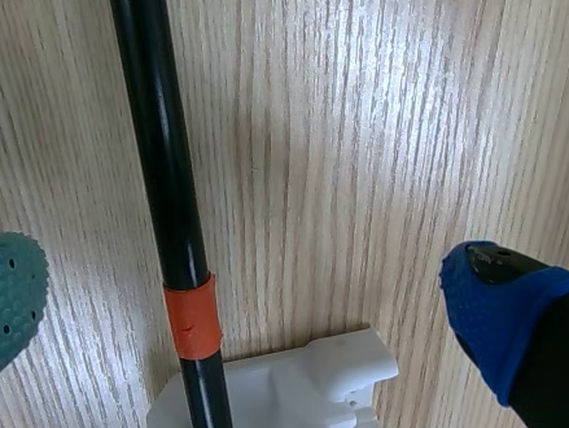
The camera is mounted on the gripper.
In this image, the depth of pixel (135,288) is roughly 6.1 inches.
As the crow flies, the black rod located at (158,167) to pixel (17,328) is 1.7 inches.
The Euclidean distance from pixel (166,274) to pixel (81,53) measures 2.2 inches.
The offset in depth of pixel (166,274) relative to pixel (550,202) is -2.4 inches.
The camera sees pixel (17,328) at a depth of 4.0 inches.
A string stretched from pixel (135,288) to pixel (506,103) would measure 5.1 inches.
